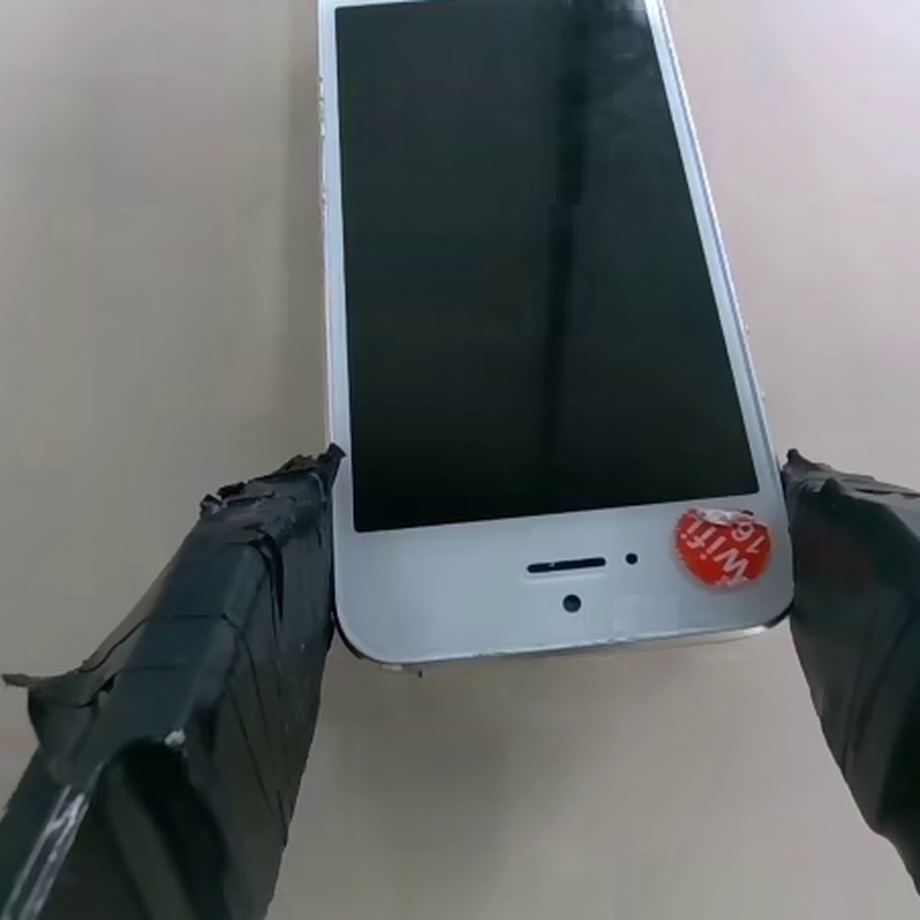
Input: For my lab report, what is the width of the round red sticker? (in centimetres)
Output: 1.1
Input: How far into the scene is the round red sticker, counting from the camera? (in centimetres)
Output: 9.5
